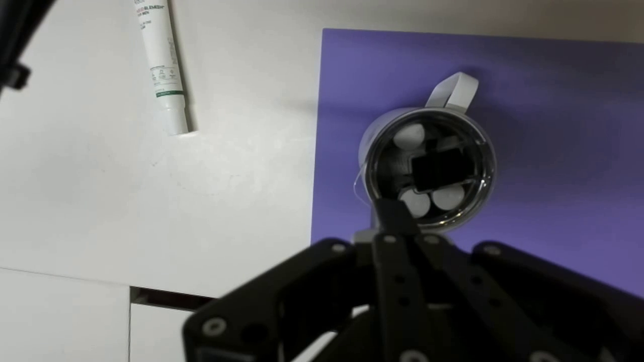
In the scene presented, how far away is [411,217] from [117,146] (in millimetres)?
313

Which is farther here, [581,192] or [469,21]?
[581,192]

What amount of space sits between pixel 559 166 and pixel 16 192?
520mm

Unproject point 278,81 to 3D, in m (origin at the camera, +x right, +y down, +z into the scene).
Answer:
(-0.041, -0.092, 0.333)

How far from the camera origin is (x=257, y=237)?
36.5cm

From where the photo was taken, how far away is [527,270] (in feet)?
0.359

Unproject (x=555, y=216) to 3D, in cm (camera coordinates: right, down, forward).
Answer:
(21.5, 3.2, 34.4)

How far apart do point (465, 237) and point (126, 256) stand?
1.106ft

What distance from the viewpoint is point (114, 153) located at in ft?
1.162

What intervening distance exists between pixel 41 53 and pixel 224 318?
37.3 centimetres

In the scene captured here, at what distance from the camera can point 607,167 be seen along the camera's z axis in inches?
13.10

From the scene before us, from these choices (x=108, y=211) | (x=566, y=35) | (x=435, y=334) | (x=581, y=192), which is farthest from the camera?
(x=108, y=211)

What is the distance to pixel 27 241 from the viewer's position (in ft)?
1.239

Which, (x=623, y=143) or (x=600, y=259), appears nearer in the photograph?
(x=623, y=143)

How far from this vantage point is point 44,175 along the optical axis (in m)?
0.362

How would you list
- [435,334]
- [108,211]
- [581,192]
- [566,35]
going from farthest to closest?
1. [108,211]
2. [581,192]
3. [566,35]
4. [435,334]

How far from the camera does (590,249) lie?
349 mm

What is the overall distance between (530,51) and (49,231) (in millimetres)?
486

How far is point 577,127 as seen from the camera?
12.88 inches

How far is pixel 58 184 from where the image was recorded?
0.363m

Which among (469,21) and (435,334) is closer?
(435,334)

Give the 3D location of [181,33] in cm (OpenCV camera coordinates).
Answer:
(-12.6, -13.3, 32.8)

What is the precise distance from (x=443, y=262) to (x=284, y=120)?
25.4 centimetres
